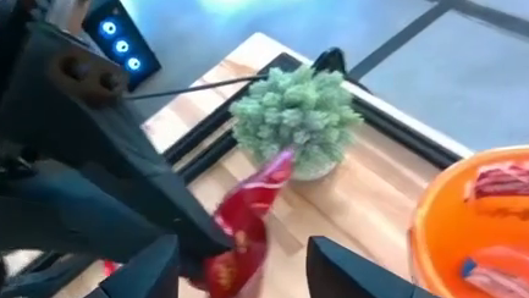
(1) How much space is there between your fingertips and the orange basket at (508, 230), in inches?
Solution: 15.6
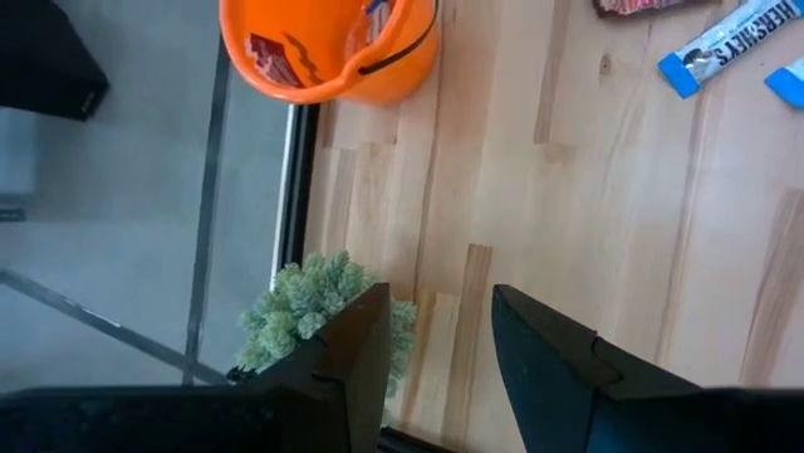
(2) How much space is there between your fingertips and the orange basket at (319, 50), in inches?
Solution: 14.1
